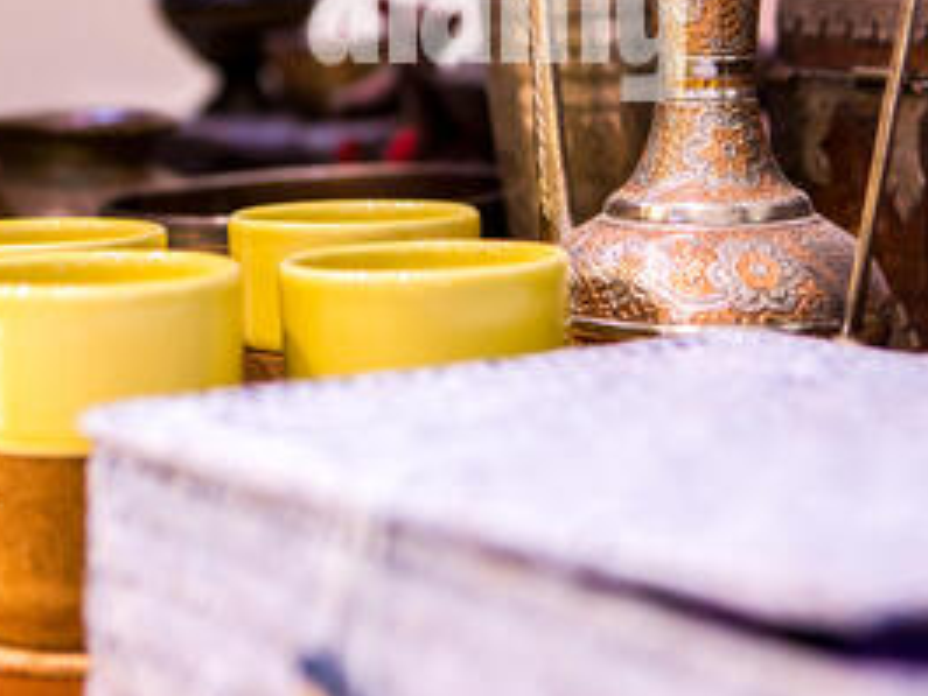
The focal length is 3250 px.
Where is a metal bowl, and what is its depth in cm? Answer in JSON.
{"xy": [309, 187], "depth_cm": 130.2}
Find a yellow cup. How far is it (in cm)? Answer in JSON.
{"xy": [421, 306], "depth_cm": 93.3}
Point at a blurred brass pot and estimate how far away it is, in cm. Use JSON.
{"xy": [579, 92], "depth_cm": 119.9}
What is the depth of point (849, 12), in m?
1.300
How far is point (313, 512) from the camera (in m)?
0.801
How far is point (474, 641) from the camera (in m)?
0.767
